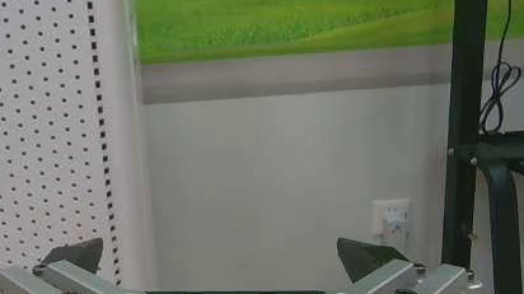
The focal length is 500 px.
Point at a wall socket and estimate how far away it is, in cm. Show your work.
Pixel: (389, 214)
Endpoints: (373, 225), (410, 225)
Size in the image = 410 - 373 = 37 px
Real size: about 7.8 cm
Depth = focal length * real size / size in the image = 500 * 7.8 / 37 = 105.4 cm
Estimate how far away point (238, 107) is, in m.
1.069
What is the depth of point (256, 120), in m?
1.077
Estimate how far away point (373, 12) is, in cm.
103.1
